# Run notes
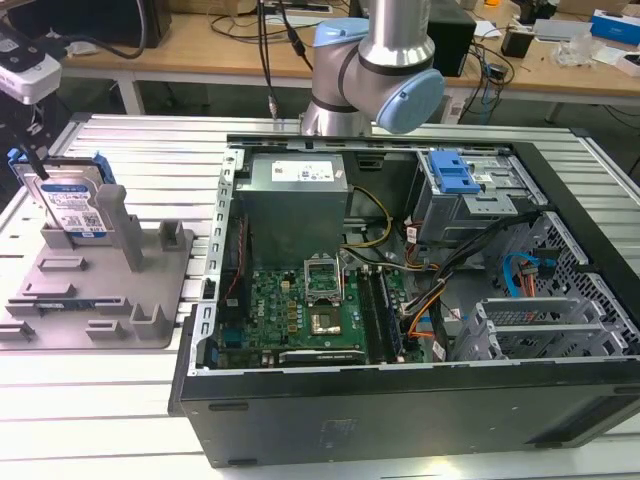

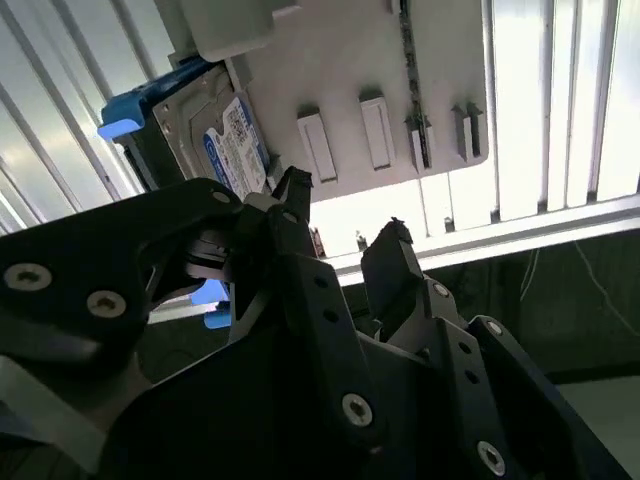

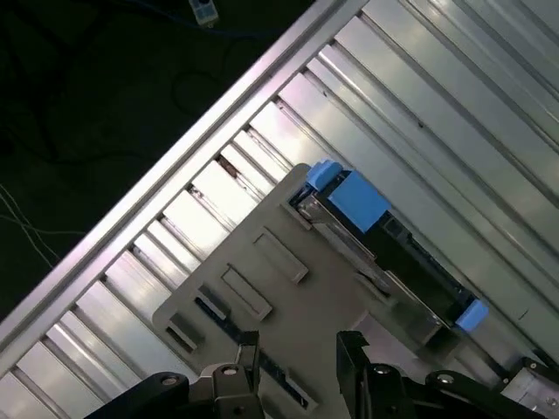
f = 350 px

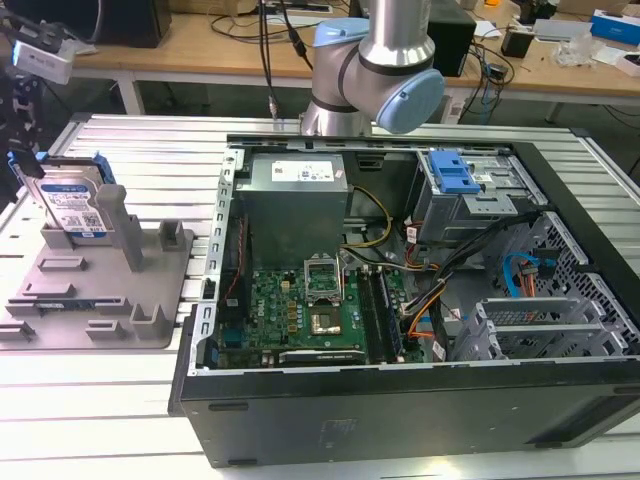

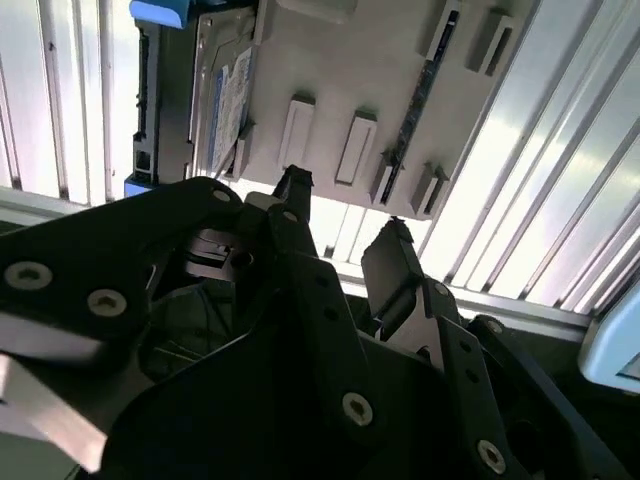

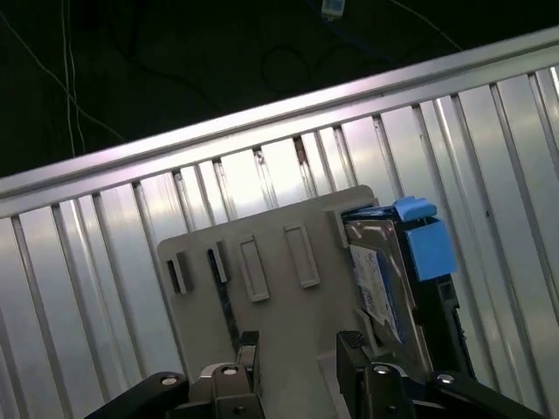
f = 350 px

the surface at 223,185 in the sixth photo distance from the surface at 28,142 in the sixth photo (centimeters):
115.5
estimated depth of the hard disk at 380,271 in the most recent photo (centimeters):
21.8
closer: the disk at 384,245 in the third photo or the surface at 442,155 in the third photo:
disk at 384,245 in the third photo
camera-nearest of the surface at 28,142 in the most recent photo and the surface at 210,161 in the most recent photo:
surface at 210,161 in the most recent photo
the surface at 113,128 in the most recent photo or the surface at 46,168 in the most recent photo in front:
surface at 46,168 in the most recent photo
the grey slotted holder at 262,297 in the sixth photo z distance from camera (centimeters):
30.8
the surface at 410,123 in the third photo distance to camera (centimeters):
33.7
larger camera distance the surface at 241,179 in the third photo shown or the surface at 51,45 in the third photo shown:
surface at 51,45 in the third photo shown
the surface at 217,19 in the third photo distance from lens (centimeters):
115.5
